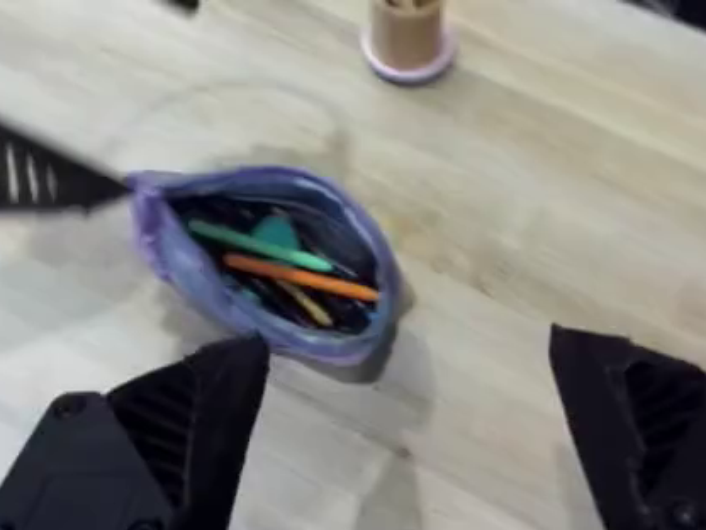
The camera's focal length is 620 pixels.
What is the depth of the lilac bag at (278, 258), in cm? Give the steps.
True span ≈ 17.8 cm
Endpoints: (134, 220), (400, 290)
Span in pixels = √((400 − 134)² + (290 − 220)²) = 275 px
Depth = focal length × true span / span in pixels = 620 × 17.8 / 275 = 40.1 cm
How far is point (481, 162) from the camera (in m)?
0.52
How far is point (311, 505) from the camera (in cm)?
43.1
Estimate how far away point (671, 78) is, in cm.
54.1
